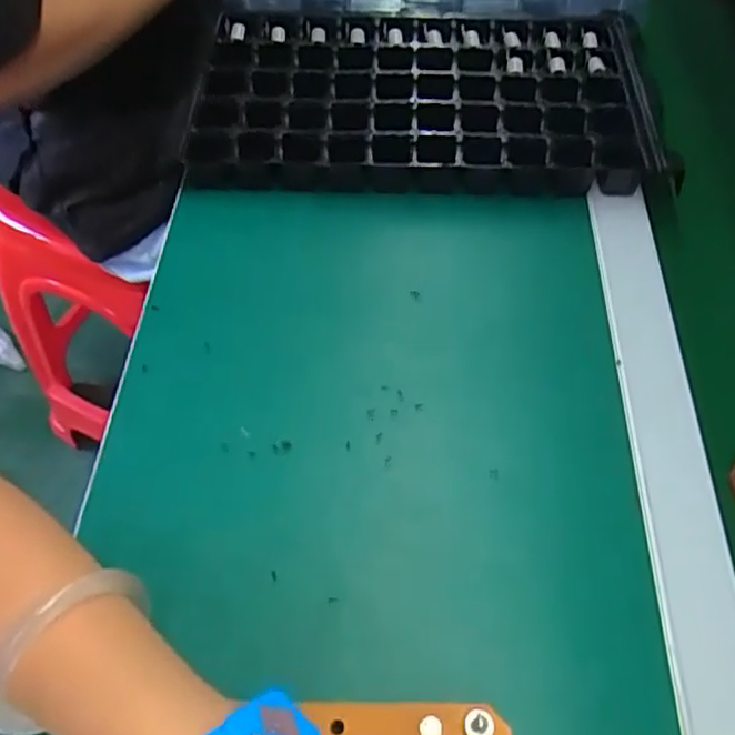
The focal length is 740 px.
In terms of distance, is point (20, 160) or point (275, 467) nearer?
point (275, 467)

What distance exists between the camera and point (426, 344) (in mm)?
447

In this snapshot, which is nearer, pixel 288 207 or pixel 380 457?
pixel 380 457

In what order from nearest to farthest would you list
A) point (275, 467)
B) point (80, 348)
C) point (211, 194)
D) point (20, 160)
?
1. point (275, 467)
2. point (211, 194)
3. point (20, 160)
4. point (80, 348)

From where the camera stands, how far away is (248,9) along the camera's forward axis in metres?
0.614

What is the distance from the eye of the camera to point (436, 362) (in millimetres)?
441

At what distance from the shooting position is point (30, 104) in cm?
69.8

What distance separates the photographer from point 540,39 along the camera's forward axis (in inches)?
23.37

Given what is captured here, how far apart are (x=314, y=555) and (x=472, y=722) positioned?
0.373 feet

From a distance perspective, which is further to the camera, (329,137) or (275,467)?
(329,137)

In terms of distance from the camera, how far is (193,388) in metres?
0.440

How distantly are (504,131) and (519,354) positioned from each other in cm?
18.3

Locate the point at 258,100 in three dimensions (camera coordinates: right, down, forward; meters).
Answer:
(-0.083, -0.203, 0.554)

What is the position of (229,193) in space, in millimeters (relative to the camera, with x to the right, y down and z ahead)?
(-100, -126, 530)

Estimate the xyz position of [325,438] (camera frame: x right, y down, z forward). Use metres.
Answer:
(-0.024, 0.040, 0.423)

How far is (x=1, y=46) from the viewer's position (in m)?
0.526

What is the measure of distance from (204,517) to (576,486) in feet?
0.659

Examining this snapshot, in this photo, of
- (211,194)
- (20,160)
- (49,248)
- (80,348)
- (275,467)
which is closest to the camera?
(275,467)

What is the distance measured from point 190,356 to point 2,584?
19.2 cm

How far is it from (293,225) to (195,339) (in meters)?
0.112

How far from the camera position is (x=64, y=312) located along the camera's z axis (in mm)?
1153

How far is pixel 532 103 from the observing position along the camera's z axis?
1.794 ft

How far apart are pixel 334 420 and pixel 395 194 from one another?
0.189 m
